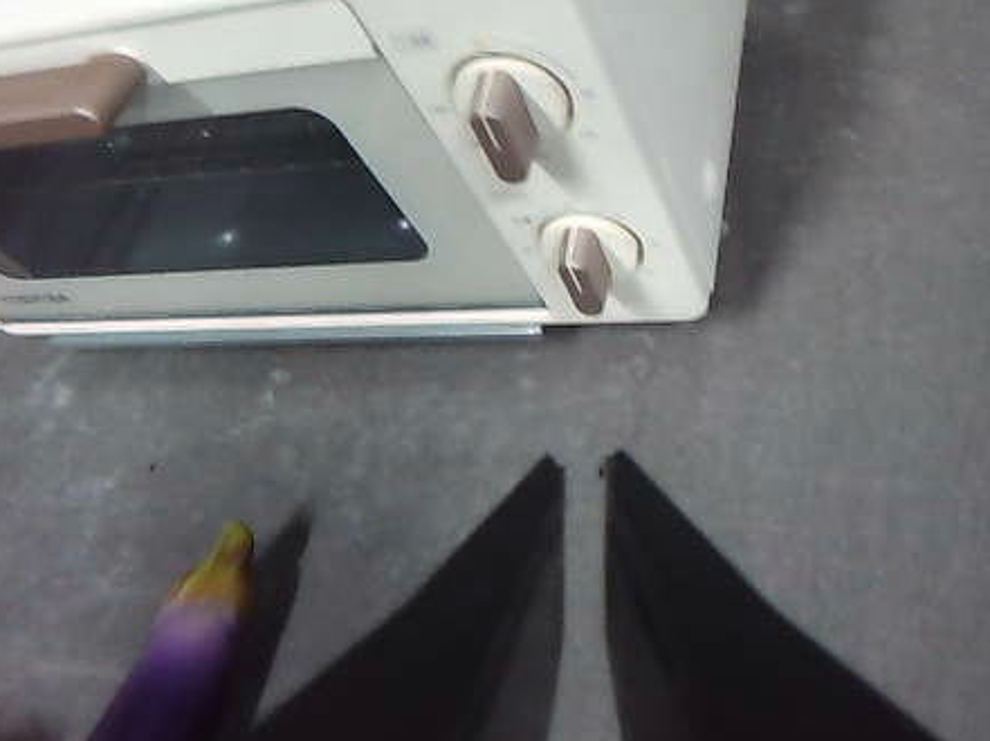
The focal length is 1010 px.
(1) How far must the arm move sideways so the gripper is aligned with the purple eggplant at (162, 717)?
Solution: left by 144 millimetres
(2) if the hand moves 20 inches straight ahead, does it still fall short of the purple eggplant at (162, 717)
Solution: no
